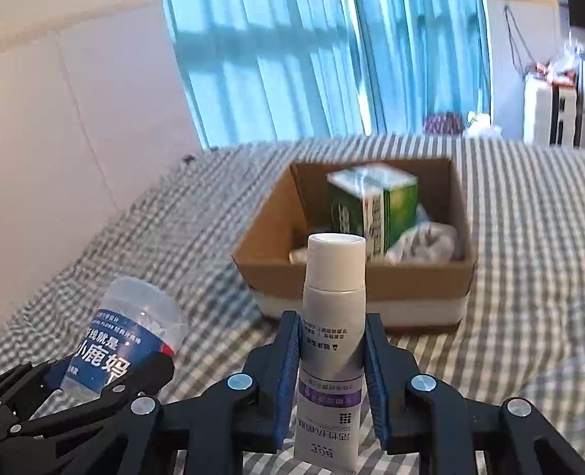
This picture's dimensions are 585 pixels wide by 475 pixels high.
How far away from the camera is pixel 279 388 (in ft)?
0.251

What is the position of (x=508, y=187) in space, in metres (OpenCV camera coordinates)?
(0.342, -0.083, 0.425)

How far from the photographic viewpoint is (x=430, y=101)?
203.5 centimetres

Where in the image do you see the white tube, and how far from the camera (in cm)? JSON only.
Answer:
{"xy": [333, 347], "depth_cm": 10.4}

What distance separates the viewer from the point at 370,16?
179.1cm

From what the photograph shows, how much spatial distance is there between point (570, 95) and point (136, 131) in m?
1.930

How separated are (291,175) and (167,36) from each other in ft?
2.124

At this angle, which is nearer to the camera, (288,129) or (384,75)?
(288,129)

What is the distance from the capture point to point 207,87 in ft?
3.204

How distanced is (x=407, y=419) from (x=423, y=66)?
2381 mm

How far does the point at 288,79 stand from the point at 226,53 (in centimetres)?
37.7

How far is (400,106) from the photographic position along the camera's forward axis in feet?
6.973

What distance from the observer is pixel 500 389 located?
22.6 centimetres

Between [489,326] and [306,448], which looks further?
[489,326]

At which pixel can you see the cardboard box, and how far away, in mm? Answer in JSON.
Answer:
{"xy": [413, 282], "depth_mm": 250}

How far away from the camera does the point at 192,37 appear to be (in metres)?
0.863

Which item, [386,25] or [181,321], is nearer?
[181,321]

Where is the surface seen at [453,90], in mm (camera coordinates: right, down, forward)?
(1113, -1059, 1902)

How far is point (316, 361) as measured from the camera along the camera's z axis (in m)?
0.107
